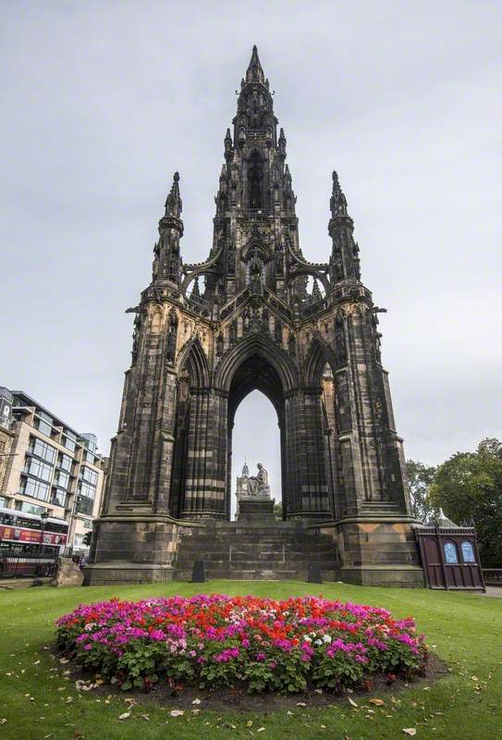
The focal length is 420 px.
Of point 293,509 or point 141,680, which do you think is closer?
point 141,680

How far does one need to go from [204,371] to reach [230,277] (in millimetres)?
8101

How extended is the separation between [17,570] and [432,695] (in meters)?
28.0

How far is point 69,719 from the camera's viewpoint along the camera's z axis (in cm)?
446

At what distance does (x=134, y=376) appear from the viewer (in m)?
21.5

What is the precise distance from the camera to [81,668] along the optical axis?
233 inches

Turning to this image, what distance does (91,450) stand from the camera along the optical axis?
245 ft

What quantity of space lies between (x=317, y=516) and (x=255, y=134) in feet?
109

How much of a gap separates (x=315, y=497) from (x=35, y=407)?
46416mm

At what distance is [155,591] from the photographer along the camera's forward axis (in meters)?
13.4

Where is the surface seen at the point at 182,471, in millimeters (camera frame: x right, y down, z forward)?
(-4129, 6109, 25453)

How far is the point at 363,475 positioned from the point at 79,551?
53.4 metres

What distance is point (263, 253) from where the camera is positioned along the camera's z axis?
3152 cm

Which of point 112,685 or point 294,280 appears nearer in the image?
point 112,685

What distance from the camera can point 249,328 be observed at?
26938 mm

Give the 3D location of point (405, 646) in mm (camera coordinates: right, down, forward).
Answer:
(2156, 3854, 5891)

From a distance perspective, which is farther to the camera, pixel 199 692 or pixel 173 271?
pixel 173 271

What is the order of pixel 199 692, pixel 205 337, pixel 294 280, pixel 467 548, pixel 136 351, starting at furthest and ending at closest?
1. pixel 294 280
2. pixel 205 337
3. pixel 136 351
4. pixel 467 548
5. pixel 199 692

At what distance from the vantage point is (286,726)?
4.39m

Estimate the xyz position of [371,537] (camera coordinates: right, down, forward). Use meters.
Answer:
(5.00, 6.98, 17.55)

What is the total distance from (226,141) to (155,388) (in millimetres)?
30952

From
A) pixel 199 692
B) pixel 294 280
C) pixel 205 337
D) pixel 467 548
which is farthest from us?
pixel 294 280

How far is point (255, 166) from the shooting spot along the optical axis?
37.3 metres
